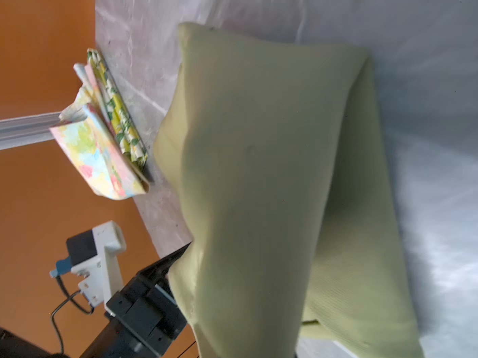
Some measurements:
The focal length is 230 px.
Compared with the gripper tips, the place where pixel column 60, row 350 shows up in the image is lower.
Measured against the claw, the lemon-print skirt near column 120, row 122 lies left.
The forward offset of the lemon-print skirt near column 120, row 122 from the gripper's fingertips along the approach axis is 31 centimeters.
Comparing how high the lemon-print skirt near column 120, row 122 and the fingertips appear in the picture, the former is higher.
